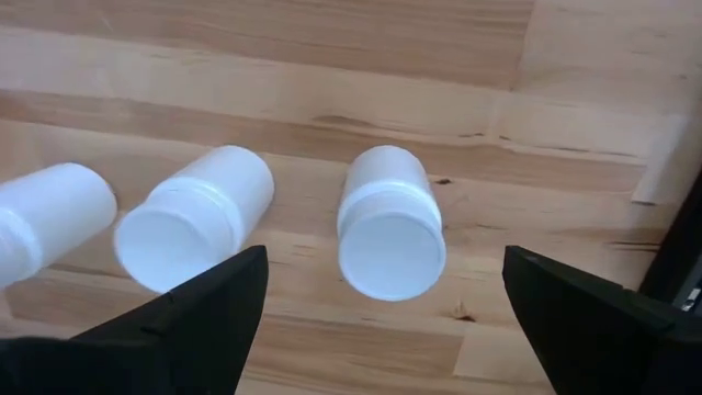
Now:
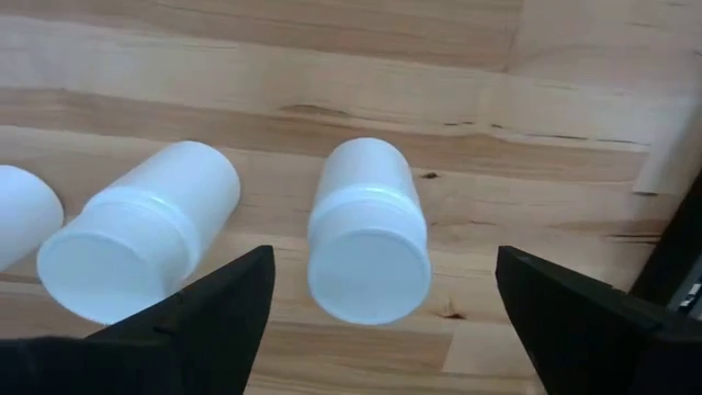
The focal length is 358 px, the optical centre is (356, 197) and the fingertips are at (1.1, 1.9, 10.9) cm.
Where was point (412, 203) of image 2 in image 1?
[429, 197]
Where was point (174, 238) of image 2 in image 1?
[225, 221]
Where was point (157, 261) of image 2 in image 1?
[213, 237]
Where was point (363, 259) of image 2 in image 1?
[387, 239]
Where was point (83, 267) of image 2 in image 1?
[153, 240]
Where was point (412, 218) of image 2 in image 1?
[429, 208]
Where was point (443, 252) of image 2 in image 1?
[454, 254]
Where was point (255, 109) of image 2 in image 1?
[290, 118]
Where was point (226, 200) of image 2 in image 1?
[263, 196]
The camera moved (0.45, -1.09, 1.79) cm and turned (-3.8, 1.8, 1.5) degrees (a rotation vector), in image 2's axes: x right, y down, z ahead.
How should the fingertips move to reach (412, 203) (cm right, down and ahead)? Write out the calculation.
Same point in image 1: (429, 197)
Lens distortion: small
Without the rotation = (429, 197) rotated by (3.8, -1.8, -1.5) degrees = (417, 172)
Parallax in y = 172 − 203 = -31 px
Pixels from centre = 172 − 197 = -25 px
Depth = (focal length × move down − pixels from centre × move ahead) ÷ parallax = (358 × (-1.09) − (-25) × 1.79) ÷ (-31) = (-390.22 − (-44.75)) ÷ (-31) = -345.47 ÷ (-31) = 11.1 cm
Right of the camera = (x − centre x) × depth ÷ focal length = (412 − 356) × 11.1 ÷ 358 = 1.7 cm
Down from the camera = (y − centre y) × depth ÷ focal length = (203 − 197) × 11.1 ÷ 358 = 0.2 cm
Offset = (right, down, depth) − fingertips = (1.7, 0.2, 11.1) − (1.1, 1.9, 10.9) = (0.6, -1.7, 0.2) cm
Between the fingers? maybe
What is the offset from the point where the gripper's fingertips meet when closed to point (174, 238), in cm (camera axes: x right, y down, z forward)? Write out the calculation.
Same point in image 1: (225, 221)
Lens distortion: small
Without the rotation = (225, 221) rotated by (3.8, -1.8, -1.5) degrees = (213, 201)
Parallax in x = 213 − 174 = 39 px
Pixels from centre = 213 − 356 = -143 px
Depth = (focal length × move right − pixels from centre × move ahead) ÷ parallax = (358 × 0.45 − (-143) × 1.79) ÷ 39 = (161.1 − (-255.97)) ÷ 39 = 417.07 ÷ 39 = 10.7 cm
Right of the camera = (x − centre x) × depth ÷ focal length = (174 − 356) × 10.7 ÷ 358 = -5.4 cm
Down from the camera = (y − centre y) × depth ÷ focal length = (238 − 197) × 10.7 ÷ 358 = 1.2 cm
Offset = (right, down, depth) − fingertips = (-5.4, 1.2, 10.7) − (1.1, 1.9, 10.9) = (-6.5, -0.7, -0.2) cm
Between the fingers? no
